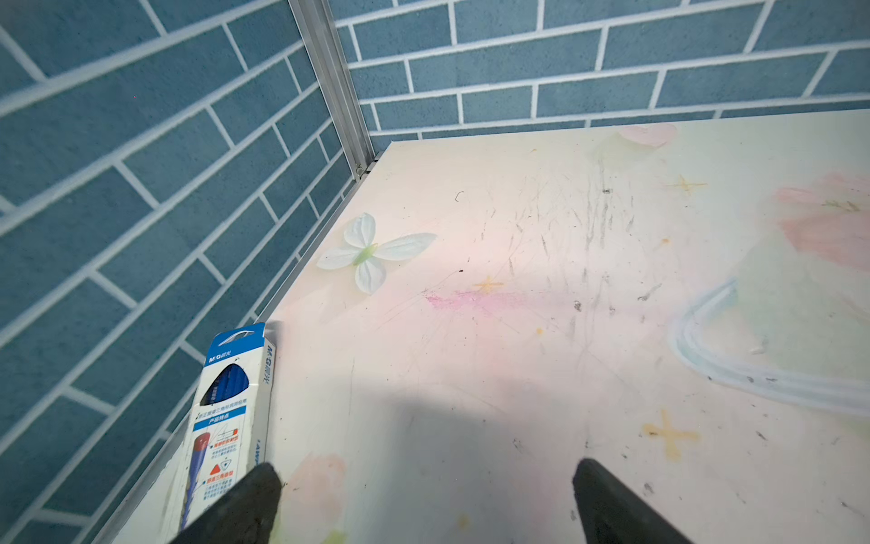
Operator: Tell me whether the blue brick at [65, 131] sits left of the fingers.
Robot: yes
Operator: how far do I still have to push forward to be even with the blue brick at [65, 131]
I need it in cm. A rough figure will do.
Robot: 15 cm
